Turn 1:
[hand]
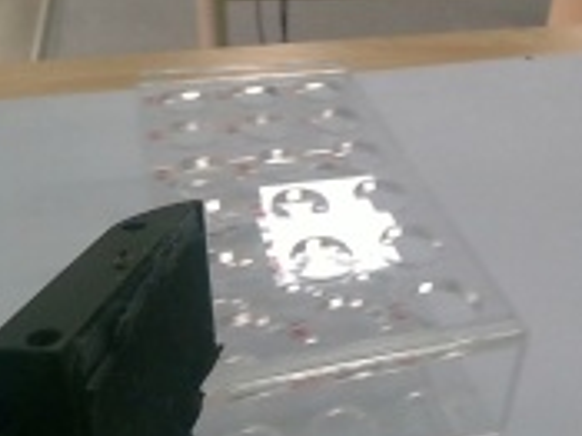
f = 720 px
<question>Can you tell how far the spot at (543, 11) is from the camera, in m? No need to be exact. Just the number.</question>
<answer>2.48</answer>
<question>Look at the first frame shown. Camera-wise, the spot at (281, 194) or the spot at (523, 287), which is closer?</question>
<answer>spot at (281, 194)</answer>
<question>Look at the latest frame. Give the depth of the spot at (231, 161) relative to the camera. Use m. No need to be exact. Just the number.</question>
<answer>0.23</answer>
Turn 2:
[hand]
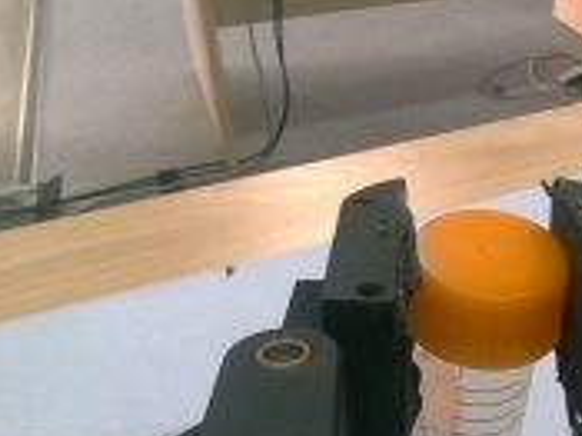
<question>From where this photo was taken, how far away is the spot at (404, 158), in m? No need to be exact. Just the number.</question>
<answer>0.45</answer>
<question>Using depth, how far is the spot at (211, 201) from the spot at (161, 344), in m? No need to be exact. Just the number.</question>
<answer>0.13</answer>
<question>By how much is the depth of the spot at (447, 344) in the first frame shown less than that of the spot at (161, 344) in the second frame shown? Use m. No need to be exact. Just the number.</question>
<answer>0.15</answer>
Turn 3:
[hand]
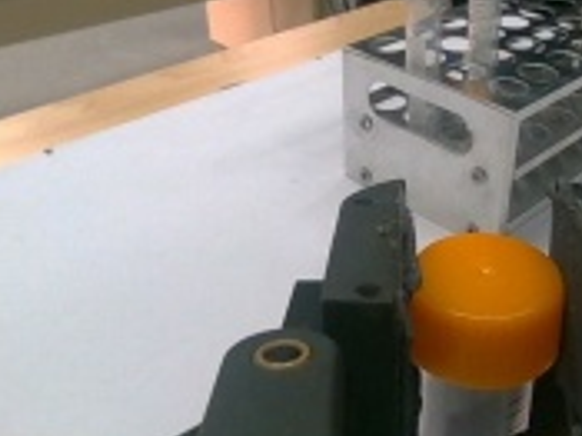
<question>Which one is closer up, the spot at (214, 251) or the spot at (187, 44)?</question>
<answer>spot at (214, 251)</answer>
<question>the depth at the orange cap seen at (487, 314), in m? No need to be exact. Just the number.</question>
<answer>0.09</answer>
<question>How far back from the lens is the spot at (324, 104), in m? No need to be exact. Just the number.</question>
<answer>0.47</answer>
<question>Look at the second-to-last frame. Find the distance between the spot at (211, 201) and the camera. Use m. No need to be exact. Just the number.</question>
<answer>0.43</answer>
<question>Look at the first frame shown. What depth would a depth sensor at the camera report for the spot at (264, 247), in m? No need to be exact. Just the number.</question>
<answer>0.20</answer>
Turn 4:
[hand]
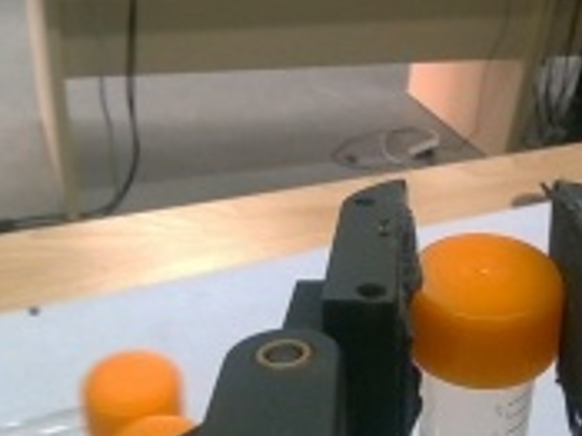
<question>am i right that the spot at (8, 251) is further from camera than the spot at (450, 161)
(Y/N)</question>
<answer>N.</answer>
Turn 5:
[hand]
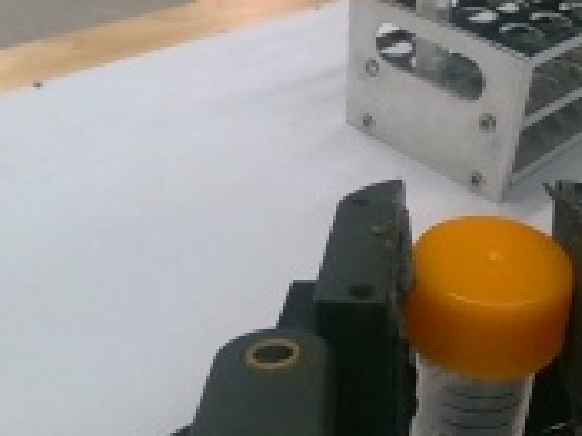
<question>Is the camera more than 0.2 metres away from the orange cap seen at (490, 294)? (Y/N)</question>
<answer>N.</answer>
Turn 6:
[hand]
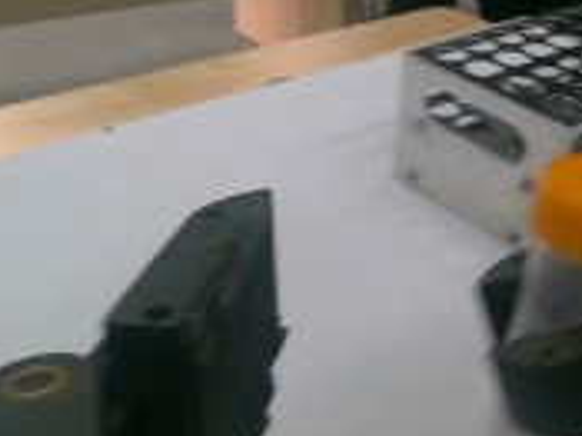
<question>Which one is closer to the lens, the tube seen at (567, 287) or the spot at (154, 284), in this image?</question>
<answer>spot at (154, 284)</answer>
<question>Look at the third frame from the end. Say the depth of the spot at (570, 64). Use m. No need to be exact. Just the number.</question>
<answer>1.82</answer>
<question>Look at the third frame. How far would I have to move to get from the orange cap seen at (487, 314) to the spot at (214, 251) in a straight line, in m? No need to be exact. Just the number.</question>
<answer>0.27</answer>
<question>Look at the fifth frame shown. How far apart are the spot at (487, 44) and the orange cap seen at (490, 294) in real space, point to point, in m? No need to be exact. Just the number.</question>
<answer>0.23</answer>
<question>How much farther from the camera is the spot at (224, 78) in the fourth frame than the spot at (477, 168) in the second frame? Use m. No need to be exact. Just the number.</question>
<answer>2.04</answer>
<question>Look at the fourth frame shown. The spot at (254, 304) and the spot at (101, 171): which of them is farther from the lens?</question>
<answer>spot at (101, 171)</answer>
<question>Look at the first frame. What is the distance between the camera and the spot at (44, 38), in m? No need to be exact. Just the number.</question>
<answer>2.31</answer>
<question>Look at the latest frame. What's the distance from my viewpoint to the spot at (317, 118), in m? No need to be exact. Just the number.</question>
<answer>0.46</answer>
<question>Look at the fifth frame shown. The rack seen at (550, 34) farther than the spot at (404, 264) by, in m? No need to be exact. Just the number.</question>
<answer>0.21</answer>
